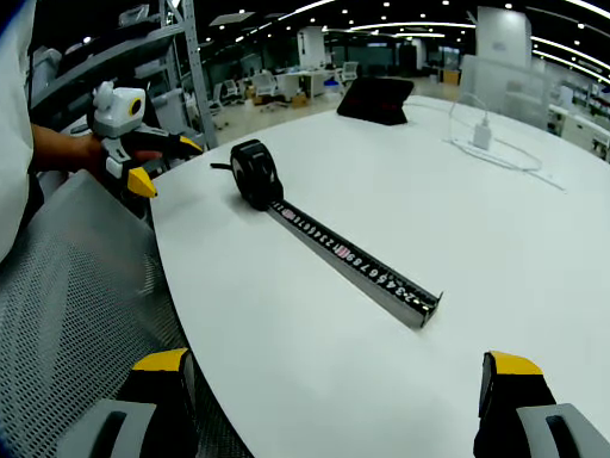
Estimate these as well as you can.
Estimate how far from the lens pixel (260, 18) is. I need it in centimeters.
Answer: 431.5
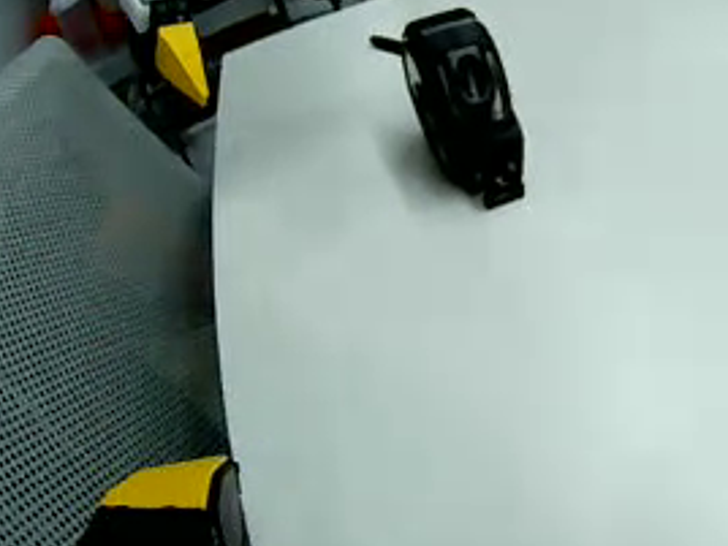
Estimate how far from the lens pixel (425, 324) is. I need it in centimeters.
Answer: 25.3
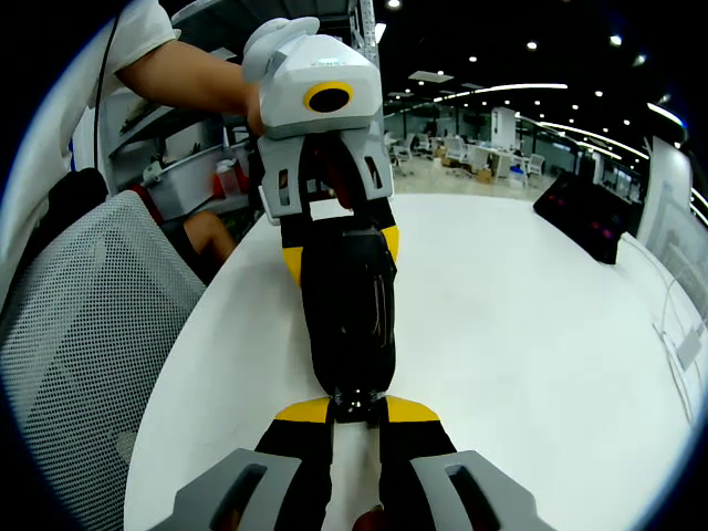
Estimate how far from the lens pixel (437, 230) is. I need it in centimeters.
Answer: 30.0
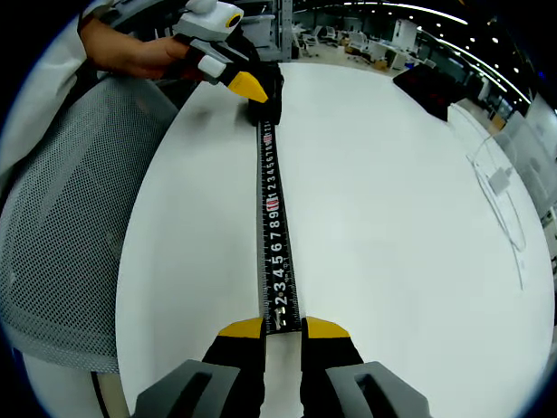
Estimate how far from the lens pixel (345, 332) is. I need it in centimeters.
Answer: 7.7
